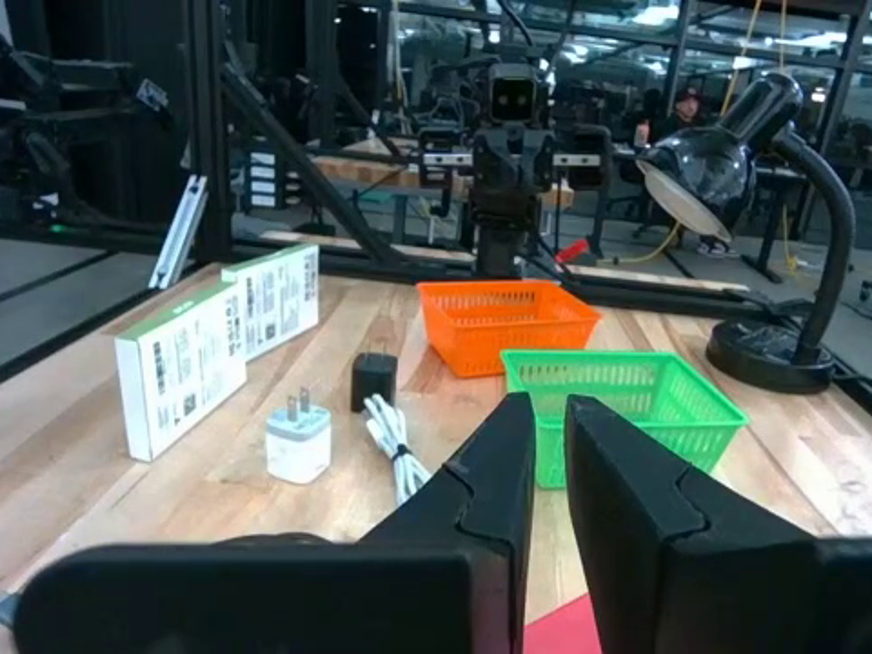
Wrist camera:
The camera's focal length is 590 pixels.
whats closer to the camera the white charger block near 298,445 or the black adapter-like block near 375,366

white charger block

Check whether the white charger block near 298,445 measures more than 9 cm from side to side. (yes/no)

No

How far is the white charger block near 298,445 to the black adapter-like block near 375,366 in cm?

10.6

